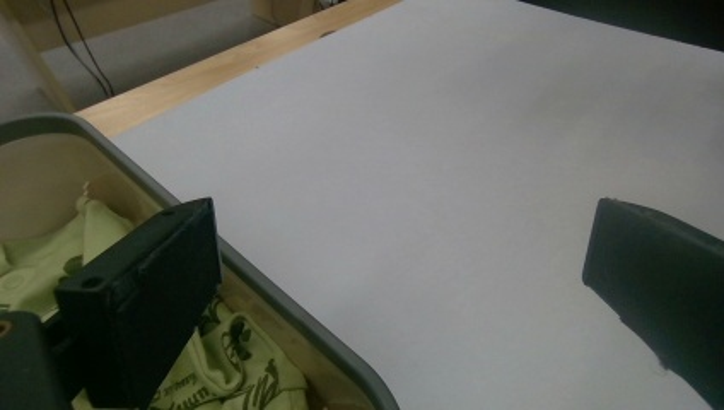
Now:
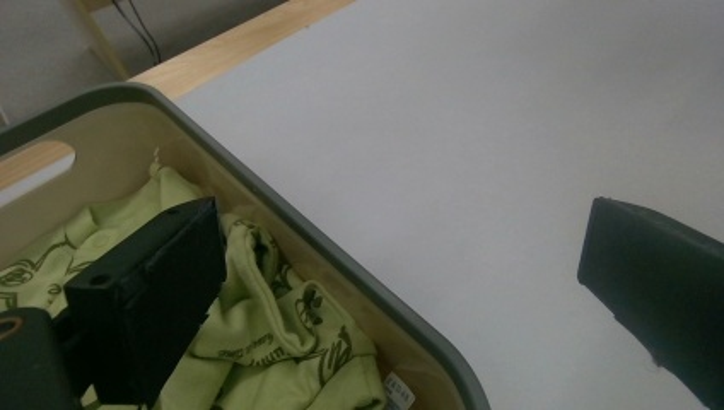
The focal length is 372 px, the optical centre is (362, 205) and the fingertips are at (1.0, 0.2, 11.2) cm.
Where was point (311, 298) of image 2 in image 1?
[240, 331]
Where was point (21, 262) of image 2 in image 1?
out of view
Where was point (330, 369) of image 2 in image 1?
[255, 407]
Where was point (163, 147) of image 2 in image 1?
[92, 181]
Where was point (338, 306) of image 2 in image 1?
[268, 339]
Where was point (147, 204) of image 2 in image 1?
[71, 240]
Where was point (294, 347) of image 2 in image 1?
[218, 385]
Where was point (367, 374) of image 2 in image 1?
[294, 409]
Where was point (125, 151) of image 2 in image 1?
[49, 184]
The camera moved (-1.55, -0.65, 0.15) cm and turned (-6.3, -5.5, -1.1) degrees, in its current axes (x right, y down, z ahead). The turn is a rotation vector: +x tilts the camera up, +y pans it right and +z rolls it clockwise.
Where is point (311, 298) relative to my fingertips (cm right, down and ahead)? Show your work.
Same point in image 1: (240, 331)
Lens distortion: small
Corrected for the turn = (240, 331) rotated by (6.3, 5.5, 1.1) degrees = (280, 282)
Parallax in x = 280 - 311 = -31 px
Pixels from centre = 280 - 362 = -82 px
Depth = (focal length * move right - pixels from centre * move ahead) / parallax = (372 * (-1.55) - (-82) * 0.15) / (-31) = (-576.6 - (-12.3)) / (-31) = -564.3 / (-31) = 18.2 cm
Right of the camera = (x - centre x) * depth / focal length = (311 - 362) * 18.2 / 372 = -2.5 cm
Down from the camera = (y - centre y) * depth / focal length = (298 - 205) * 18.2 / 372 = 4.5 cm
Offset = (right, down, depth) - fingertips = (-2.5, 4.5, 18.2) - (1.0, 0.2, 11.2) = (-3.5, 4.3, 7.0) cm
Is that point where the fingertips would close? no
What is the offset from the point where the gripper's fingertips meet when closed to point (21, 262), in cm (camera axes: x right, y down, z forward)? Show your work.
Same point in image 1: out of view, so can't triangulate
Depth by eye ~ 22.3 cm
Right of the camera ~ -20.7 cm
Down from the camera ~ 3.4 cm
Offset = (right, down, depth) - fingertips = (-20.7, 3.4, 22.3) - (1.0, 0.2, 11.2) = (-21.7, 3.2, 11.1) cm
Is that point where the fingertips would close? no
